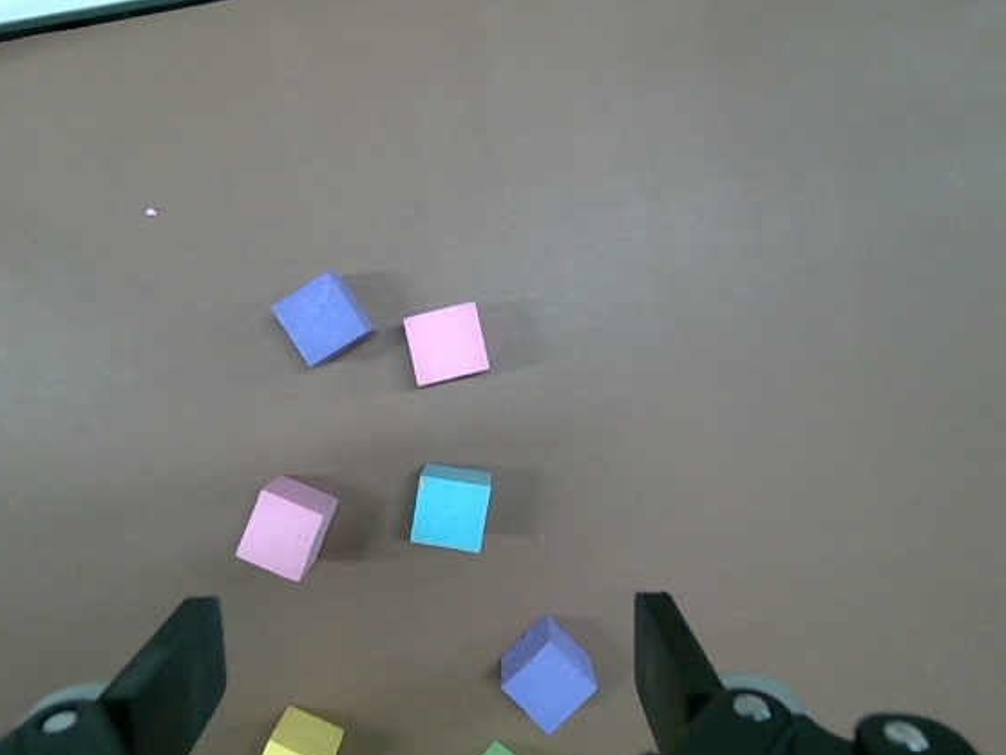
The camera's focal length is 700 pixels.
Q1. After turning the picture upside down, would the purple block seen at [547, 670] end up nearer the top edge than the light pink block seen at [294, 513]?
A1. yes

Q2. Which way would a fan aimed from the purple block seen at [547, 670] at the light pink block seen at [294, 513] push the air, right or left as seen by the camera?
A2. left

Q3. To guide a person at the camera from the light pink block seen at [294, 513] to the purple block seen at [547, 670], do I say go right or left?
A3. right

